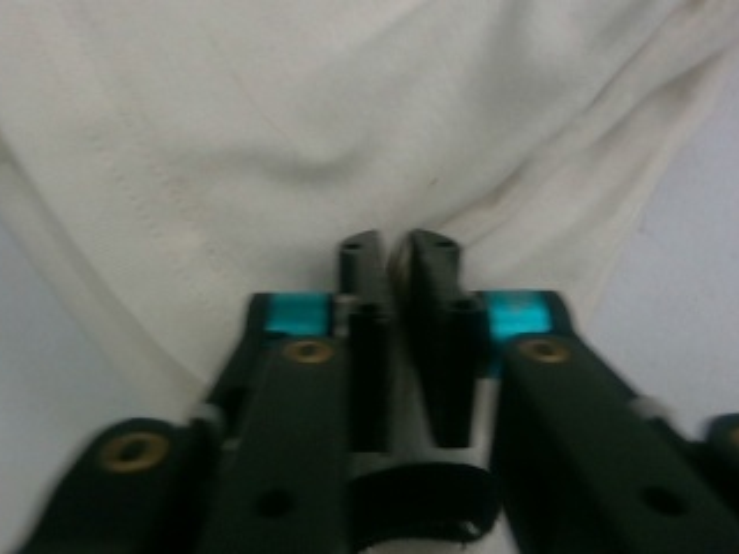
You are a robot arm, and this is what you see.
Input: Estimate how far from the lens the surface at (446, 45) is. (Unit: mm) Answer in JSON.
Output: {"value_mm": 135}
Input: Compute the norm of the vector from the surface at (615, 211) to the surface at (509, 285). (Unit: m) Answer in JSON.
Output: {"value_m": 0.034}
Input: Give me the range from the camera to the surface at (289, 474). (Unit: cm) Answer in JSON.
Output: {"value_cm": 5.2}
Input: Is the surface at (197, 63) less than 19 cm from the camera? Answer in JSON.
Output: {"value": true}
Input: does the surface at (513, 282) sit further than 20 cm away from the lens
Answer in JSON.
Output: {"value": false}
